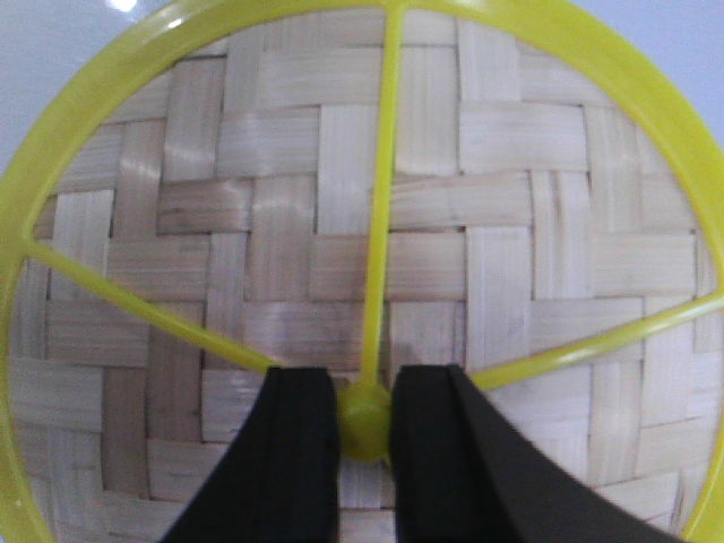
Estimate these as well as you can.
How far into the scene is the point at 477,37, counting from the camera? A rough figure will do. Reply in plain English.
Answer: The camera is 0.15 meters from the point at 477,37.
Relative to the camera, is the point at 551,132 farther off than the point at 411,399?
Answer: Yes.
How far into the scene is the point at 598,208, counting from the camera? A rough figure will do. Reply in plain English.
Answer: It's roughly 0.14 meters from the lens.
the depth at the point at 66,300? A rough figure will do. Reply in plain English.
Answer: Estimated at 0.14 meters.
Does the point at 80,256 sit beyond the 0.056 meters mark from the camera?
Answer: Yes.
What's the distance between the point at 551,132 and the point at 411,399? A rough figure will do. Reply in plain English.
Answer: Best guess: 0.08 meters.
